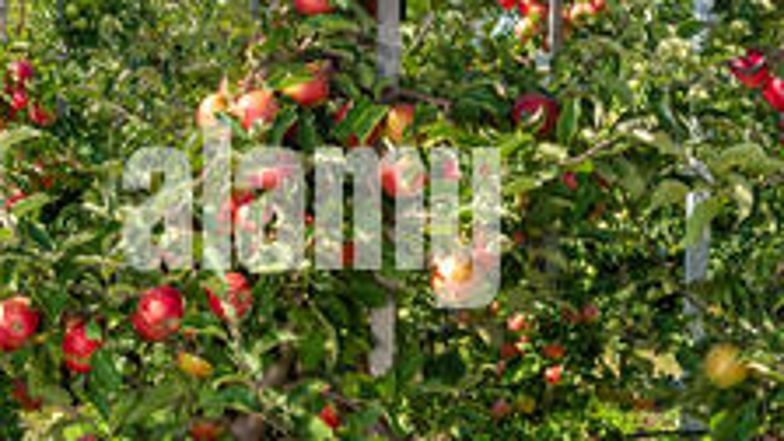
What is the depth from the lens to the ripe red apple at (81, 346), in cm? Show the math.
Edges: (79, 320), (79, 373)
Actual span across the view: about 9.0 cm
Apparent span = 373 - 320 = 53 px
Focal length: about 1370 px
Depth = focal length * actual span / apparent span = 1370 * 9.0 / 53 = 232.6 cm
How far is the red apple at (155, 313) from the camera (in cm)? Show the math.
Edges: (158, 285), (158, 342)
Actual span across the view: about 9.3 cm
Apparent span = 342 - 285 = 57 px
Depth = focal length * actual span / apparent span = 1370 * 9.3 / 57 = 223.5 cm
